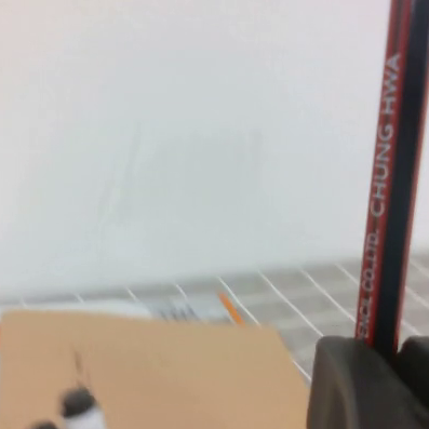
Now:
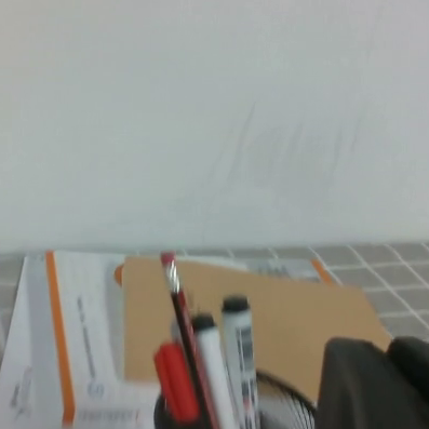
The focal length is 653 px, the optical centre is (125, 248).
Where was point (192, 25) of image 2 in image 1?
[55, 37]
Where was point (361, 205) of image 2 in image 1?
[270, 230]
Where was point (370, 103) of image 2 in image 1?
[270, 119]
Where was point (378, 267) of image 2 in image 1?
[293, 296]
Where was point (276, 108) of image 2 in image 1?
[165, 130]
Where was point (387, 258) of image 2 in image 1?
[301, 285]
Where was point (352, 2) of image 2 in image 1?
[241, 6]
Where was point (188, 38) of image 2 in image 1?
[52, 53]
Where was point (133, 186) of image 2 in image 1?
[7, 227]
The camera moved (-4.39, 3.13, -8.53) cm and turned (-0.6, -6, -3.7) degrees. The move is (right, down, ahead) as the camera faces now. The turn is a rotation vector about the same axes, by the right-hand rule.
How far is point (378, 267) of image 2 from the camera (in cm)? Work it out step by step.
Same point in image 1: (293, 296)
Lens distortion: small
With the camera's turn undone = (293, 296) rotated by (0.6, 6, 3.7) degrees = (365, 304)
Parallax in y = 304 − 267 = 37 px
Pixels from centre = 304 − 248 = 56 px
Depth = (focal length × move down − pixels from centre × move ahead) / parallax = (653 × 3.13 − 56 × (-8.53)) / 37 = (2043.89 − (-477.68)) / 37 = 2521.57 / 37 = 68.2 cm
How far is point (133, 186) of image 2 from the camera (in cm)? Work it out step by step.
Same point in image 1: (7, 227)
Lens distortion: small
With the camera's turn undone = (7, 227) rotated by (0.6, 6, 3.7) degrees = (78, 215)
Parallax in x = 78 − 133 = -55 px
Pixels from centre = 78 − 125 = -47 px
Depth = (focal length × move right − pixels from centre × move ahead) / parallax = (653 × (-4.39) − (-47) × (-8.53)) / (-55) = (-2866.67 − 400.91) / (-55) = -3267.58 / (-55) = 59.4 cm
